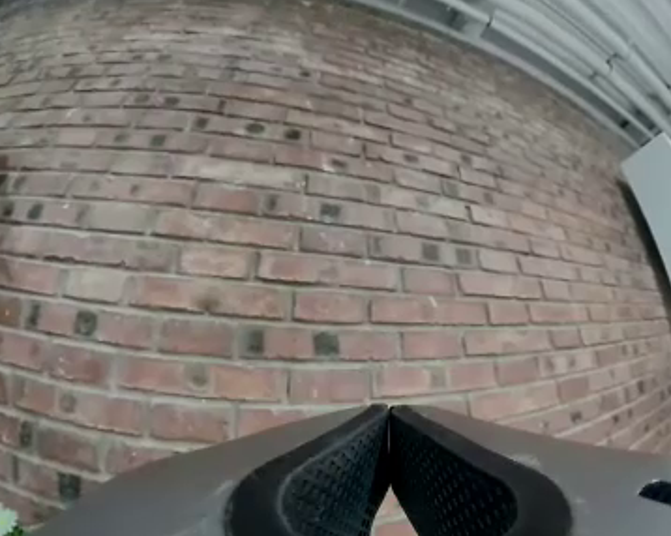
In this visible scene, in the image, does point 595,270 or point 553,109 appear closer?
point 595,270

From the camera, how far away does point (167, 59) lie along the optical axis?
57.9 cm

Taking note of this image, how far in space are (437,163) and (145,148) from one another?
0.615 metres

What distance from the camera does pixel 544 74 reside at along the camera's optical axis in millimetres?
1092

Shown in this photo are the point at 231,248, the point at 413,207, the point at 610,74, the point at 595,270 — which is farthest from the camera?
the point at 610,74

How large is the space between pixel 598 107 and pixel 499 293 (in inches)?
70.63

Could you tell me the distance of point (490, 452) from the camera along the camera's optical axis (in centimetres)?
6.3

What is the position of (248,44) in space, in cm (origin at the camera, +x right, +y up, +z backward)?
(-25.7, 60.7, -65.8)

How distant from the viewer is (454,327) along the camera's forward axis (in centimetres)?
47.0

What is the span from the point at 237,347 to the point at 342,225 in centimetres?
26.3

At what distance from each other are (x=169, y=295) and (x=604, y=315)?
986mm

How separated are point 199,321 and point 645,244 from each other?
1.557 meters

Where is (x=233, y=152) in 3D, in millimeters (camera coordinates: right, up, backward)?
(-196, 215, -509)

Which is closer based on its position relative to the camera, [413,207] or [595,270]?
[413,207]

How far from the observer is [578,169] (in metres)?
0.819

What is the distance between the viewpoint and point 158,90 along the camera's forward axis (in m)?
0.535

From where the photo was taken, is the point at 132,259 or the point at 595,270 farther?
the point at 595,270

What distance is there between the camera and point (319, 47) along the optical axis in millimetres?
712

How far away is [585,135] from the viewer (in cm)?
99.7

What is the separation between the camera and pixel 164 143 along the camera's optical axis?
48.8cm

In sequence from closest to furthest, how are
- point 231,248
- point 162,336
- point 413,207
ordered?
point 162,336 → point 231,248 → point 413,207

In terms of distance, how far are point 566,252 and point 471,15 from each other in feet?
3.596

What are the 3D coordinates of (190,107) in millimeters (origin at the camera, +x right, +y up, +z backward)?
(-313, 332, -532)
